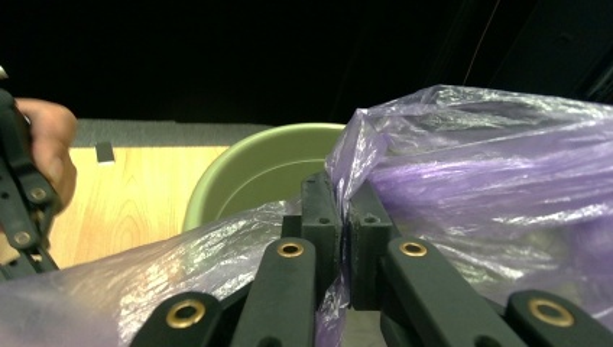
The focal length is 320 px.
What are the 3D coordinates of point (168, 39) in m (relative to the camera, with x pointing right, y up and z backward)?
(-0.505, 0.492, -1.149)

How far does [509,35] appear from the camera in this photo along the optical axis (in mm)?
1271

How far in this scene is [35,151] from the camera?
0.17 metres

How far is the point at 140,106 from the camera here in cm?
130.4

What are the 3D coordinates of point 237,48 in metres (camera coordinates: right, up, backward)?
(-0.265, 0.489, -1.225)

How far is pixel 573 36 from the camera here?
1133 millimetres

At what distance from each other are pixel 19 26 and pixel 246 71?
75.0cm

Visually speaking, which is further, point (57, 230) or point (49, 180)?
point (57, 230)

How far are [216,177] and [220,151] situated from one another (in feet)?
1.16

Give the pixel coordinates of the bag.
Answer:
[492,217]

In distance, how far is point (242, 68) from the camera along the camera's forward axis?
1.29 meters

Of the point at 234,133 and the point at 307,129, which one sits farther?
the point at 234,133

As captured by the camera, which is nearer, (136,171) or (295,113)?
(136,171)

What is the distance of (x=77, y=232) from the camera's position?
348 millimetres

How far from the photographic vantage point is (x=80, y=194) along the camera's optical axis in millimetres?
388

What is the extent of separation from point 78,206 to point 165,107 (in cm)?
105.8

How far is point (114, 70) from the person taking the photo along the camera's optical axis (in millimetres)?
1185

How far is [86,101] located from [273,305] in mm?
1508
